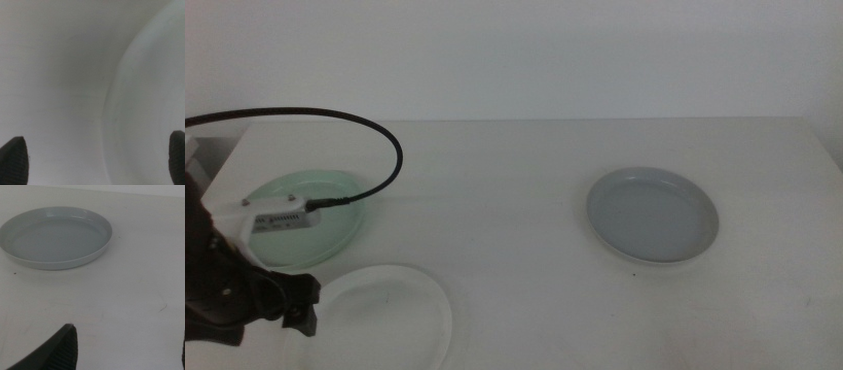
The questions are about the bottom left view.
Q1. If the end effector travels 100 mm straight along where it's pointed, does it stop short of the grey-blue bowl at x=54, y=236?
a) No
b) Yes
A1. b

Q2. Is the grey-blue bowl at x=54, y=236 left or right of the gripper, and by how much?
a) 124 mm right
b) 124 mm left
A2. b

